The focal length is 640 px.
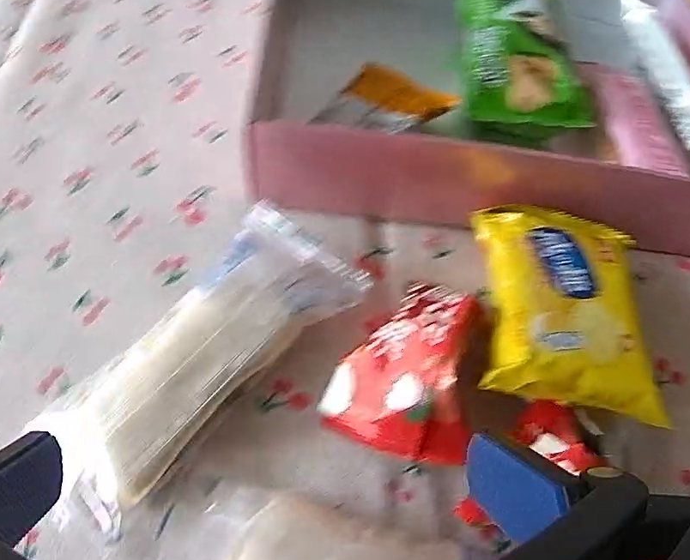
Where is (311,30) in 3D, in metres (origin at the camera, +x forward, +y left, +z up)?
(0.328, 0.016, 0.135)

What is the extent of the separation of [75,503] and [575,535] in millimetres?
159

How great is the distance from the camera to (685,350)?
0.238m

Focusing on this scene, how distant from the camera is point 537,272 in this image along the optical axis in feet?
0.679

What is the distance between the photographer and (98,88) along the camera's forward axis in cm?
29.1

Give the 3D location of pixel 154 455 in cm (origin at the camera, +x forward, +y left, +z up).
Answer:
(17.9, 5.6, -5.2)

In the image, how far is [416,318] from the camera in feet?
0.658

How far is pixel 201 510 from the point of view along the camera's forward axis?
18.4 cm

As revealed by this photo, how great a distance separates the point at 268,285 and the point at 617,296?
11.9 cm

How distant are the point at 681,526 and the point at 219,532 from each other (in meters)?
0.138

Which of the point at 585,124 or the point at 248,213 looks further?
the point at 585,124

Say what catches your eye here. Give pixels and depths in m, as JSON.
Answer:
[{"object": "small orange-and-silver sachet", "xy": [386, 99], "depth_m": 0.274}, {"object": "long silvery wrapped roll", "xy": [677, 91], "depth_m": 0.292}, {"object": "blue oval label", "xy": [563, 263], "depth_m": 0.212}, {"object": "red-and-white patterned packet", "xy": [408, 382], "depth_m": 0.189}, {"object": "green crinkly biscuit packet", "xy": [515, 65], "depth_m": 0.261}, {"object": "shallow pink cardboard box", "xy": [519, 185], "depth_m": 0.234}]

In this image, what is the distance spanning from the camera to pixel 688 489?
20.3cm

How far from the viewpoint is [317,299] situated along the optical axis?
0.691 feet

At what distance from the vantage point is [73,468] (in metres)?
0.186

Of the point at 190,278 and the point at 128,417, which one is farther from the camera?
the point at 190,278

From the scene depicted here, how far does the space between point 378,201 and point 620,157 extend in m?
0.115
